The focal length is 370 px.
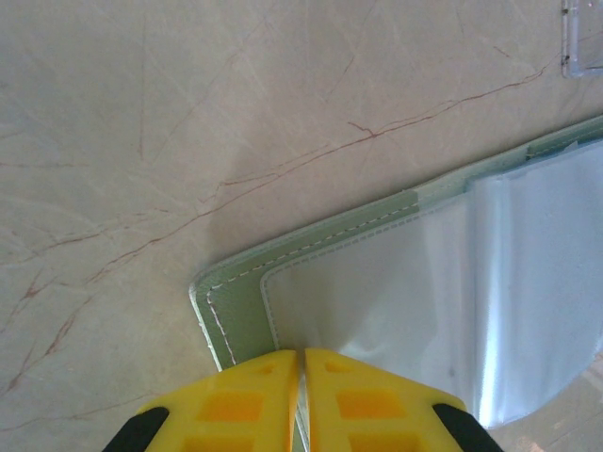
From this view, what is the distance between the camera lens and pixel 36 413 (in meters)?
0.072

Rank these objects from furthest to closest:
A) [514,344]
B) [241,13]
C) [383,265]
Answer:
[514,344], [383,265], [241,13]

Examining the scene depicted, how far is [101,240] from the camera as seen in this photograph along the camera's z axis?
68mm

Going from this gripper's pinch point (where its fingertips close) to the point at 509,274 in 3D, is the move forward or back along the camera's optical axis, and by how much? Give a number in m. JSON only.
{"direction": "forward", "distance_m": 0.019}

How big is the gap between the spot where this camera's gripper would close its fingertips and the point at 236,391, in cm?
2.6

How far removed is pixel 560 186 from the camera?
0.111 m

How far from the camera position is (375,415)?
2.82 inches

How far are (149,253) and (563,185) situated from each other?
11.8cm

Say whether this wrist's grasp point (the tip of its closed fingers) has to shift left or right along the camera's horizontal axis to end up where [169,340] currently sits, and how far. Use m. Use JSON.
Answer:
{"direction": "left", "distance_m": 0.028}

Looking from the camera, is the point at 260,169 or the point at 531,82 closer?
the point at 260,169

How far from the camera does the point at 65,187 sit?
6.3 centimetres

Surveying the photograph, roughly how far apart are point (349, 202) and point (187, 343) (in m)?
0.049

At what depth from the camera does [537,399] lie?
136 mm

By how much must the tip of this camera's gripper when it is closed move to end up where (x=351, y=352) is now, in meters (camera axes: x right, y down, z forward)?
(0.014, -0.002, 0.005)

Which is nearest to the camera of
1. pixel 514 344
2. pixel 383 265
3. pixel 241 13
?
pixel 241 13

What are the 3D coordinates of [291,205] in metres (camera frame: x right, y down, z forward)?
(-0.001, -0.005, 0.083)

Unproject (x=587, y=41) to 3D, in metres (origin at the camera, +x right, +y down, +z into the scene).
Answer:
(0.087, -0.055, 0.110)

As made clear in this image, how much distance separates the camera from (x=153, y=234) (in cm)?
7.2

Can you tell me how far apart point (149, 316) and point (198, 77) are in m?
0.048

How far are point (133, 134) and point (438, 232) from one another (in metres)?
0.078

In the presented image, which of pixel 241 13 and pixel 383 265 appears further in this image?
pixel 383 265

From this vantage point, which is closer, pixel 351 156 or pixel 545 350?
pixel 351 156

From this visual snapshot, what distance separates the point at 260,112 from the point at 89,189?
0.114 ft

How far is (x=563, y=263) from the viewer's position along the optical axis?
0.396 feet

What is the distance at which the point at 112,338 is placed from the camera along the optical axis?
0.074 meters

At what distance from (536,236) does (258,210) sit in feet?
0.289

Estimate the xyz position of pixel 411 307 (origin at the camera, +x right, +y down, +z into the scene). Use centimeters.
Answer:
(3.2, 2.2, 10.3)
